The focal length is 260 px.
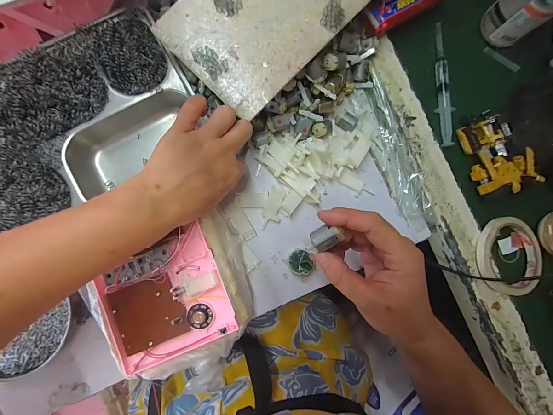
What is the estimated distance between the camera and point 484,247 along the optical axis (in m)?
0.331

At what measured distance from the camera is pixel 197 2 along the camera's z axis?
0.921ft

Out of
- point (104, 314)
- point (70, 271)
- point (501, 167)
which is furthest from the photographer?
point (501, 167)

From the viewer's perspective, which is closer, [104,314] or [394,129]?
[104,314]

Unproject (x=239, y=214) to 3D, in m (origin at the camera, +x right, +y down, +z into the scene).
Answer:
(-0.047, 0.009, 0.336)

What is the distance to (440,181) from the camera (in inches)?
13.49

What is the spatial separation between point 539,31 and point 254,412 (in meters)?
0.643

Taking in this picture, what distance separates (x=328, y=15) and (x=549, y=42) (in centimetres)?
35.6

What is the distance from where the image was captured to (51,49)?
0.295 metres

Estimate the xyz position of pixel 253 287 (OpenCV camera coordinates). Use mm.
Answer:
(-30, 103, 333)

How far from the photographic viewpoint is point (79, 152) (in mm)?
311

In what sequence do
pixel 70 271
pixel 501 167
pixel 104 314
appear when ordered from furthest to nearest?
pixel 501 167
pixel 104 314
pixel 70 271

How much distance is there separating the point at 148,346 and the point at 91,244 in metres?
0.155

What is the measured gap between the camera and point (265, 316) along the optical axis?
0.388 m

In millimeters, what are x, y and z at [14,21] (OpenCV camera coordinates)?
(-326, -231, 322)

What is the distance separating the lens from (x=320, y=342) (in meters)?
0.415

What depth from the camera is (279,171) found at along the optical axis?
324mm

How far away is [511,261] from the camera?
35.3 centimetres

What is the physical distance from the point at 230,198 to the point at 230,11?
209 millimetres

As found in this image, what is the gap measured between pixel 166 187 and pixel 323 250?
0.492ft

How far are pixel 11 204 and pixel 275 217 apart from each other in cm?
29.1

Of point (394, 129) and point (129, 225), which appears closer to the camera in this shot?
point (129, 225)

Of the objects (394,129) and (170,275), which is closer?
(170,275)
